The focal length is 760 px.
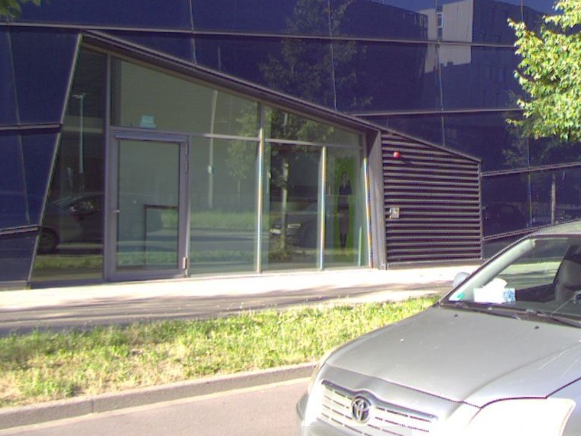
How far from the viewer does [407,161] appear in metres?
14.9

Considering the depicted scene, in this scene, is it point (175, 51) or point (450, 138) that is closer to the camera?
point (175, 51)

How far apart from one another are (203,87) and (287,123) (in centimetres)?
499

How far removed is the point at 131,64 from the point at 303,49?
3085 mm

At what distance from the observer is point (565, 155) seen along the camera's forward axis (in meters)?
17.5

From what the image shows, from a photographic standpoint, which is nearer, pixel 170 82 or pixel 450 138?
pixel 170 82

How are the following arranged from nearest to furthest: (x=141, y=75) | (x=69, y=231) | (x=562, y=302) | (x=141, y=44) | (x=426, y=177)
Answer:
(x=562, y=302), (x=141, y=44), (x=141, y=75), (x=426, y=177), (x=69, y=231)

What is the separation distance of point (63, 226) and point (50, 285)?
9203 mm

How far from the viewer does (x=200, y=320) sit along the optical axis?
8773mm

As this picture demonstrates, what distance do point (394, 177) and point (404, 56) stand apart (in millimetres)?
2288

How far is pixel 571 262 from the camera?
15.9ft

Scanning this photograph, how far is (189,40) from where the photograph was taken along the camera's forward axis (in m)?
12.3

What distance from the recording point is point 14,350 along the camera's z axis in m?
7.25

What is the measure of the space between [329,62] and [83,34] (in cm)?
426

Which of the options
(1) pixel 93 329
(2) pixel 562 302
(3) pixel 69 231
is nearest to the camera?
(2) pixel 562 302

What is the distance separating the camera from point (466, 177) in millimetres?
15956

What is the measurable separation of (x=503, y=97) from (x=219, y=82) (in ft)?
21.8

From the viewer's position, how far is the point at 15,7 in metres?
6.34

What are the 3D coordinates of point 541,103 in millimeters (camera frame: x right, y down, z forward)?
(4215, -1839, 12269)

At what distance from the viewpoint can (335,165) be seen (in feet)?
53.6

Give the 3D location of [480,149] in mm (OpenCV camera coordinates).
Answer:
(4101, -1419, 15881)

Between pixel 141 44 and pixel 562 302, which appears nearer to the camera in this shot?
pixel 562 302

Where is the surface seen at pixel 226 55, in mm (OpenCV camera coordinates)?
(-989, -2556, 12660)
